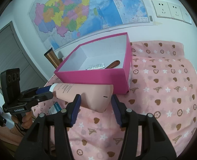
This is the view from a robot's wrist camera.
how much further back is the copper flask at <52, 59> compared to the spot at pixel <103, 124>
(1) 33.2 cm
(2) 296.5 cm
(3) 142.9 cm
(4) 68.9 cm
(1)
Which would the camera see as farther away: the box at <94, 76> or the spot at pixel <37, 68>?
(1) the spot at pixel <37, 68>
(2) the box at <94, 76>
(1)
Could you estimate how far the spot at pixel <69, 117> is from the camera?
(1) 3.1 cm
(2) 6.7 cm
(2)
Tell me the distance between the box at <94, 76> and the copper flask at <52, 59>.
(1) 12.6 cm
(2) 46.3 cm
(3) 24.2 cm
(2)
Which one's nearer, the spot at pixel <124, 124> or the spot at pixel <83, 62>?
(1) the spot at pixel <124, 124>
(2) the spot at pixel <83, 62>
(1)
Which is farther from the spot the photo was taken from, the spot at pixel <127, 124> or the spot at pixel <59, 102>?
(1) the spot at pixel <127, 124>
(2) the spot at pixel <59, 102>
(2)
